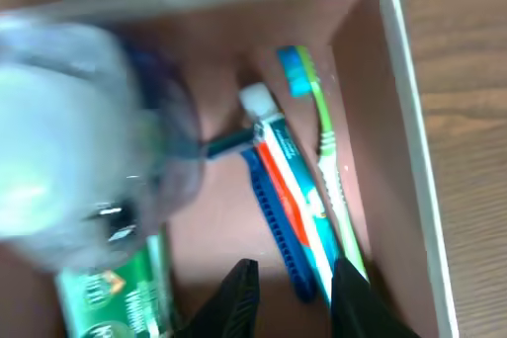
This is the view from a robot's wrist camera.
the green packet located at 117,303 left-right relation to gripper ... left
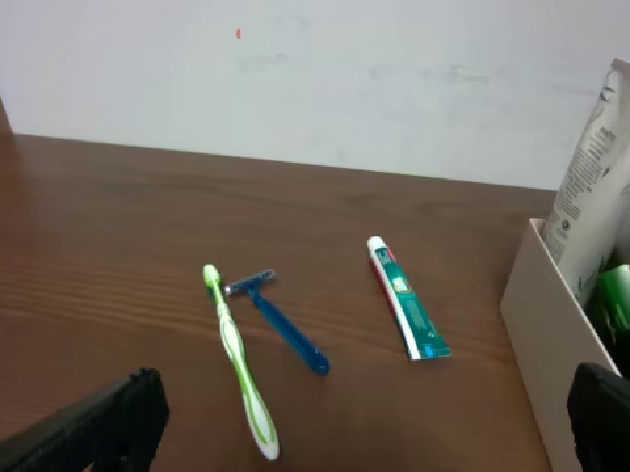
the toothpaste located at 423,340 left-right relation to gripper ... right
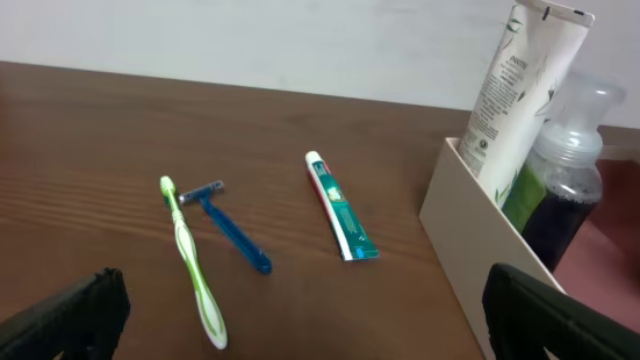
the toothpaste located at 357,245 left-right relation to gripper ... right
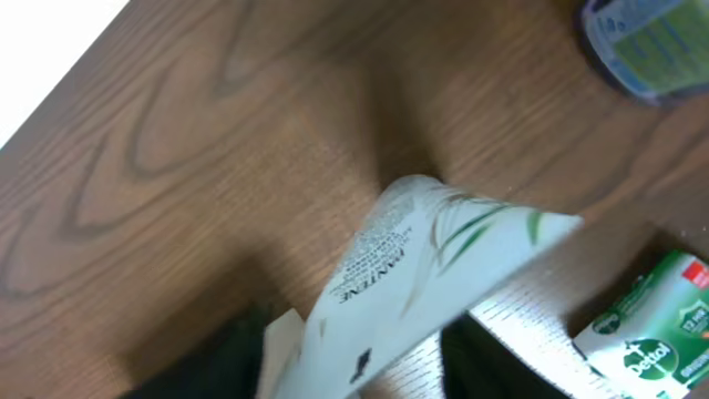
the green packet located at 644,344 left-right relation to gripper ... right
